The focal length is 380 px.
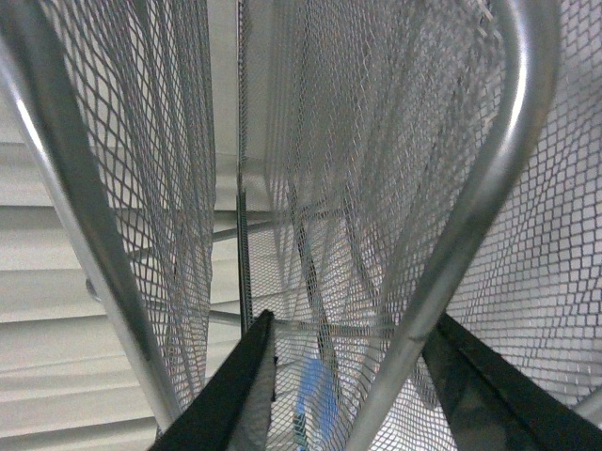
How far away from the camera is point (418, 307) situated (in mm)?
81

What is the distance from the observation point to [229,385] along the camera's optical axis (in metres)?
0.07

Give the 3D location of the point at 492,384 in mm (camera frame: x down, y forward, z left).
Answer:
(29, 68, -35)

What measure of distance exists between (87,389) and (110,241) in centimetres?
67.7

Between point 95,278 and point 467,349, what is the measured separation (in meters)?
0.07

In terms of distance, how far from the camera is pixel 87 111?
83 mm

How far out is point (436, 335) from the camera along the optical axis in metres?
0.08

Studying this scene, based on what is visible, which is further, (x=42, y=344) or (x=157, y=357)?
(x=42, y=344)

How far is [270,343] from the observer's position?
3.40 inches

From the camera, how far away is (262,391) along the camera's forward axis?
0.08 m

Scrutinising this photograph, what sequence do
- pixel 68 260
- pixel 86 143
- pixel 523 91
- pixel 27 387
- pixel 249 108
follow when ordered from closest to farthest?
pixel 86 143 < pixel 523 91 < pixel 249 108 < pixel 68 260 < pixel 27 387

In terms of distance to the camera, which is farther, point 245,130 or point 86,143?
point 245,130

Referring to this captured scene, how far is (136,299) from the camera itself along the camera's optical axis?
0.08 meters

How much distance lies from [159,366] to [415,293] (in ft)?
0.20

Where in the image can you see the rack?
[329, 141]

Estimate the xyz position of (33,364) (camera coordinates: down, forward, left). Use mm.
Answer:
(188, 518, 375)

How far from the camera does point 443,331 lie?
0.269 ft
